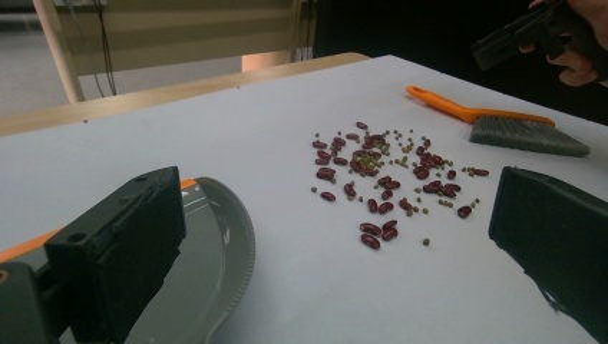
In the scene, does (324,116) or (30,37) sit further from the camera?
(30,37)

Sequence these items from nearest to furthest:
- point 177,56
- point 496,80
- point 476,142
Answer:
point 476,142, point 496,80, point 177,56

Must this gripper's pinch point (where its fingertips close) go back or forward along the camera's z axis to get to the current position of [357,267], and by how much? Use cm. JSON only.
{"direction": "forward", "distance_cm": 10.8}

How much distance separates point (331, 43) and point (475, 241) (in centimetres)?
136.6

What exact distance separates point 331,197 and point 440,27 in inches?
34.80

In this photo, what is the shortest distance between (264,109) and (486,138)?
11.23 inches

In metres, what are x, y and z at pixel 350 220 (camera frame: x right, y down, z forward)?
(0.039, 0.040, 0.258)

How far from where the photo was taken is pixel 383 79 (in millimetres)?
565

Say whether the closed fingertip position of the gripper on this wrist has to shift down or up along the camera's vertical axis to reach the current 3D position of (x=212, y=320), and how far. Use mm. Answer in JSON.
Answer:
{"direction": "down", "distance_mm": 78}

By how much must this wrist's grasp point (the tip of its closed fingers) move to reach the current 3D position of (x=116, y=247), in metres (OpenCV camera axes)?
(-0.047, 0.013, -0.050)

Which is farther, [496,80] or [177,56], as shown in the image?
[177,56]

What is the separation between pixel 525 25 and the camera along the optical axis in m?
0.348

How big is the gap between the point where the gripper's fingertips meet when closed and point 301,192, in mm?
171

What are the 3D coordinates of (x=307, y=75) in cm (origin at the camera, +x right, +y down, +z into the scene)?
(0.6, -16.8, 54.1)

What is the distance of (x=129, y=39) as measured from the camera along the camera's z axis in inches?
52.45

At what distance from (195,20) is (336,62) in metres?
1.080

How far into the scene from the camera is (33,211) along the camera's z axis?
0.231 meters

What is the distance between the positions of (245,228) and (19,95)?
7.866 ft

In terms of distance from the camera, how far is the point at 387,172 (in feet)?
1.048

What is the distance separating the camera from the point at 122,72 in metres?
1.387

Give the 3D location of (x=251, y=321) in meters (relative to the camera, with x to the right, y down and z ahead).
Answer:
(-0.030, 0.087, 0.180)

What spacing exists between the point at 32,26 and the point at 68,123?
317.9 centimetres

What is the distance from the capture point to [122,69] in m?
1.377

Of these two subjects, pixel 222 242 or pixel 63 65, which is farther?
pixel 63 65

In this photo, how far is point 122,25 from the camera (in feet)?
4.226

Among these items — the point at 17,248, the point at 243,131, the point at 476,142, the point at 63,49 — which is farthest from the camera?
the point at 63,49

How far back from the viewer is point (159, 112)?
0.380m
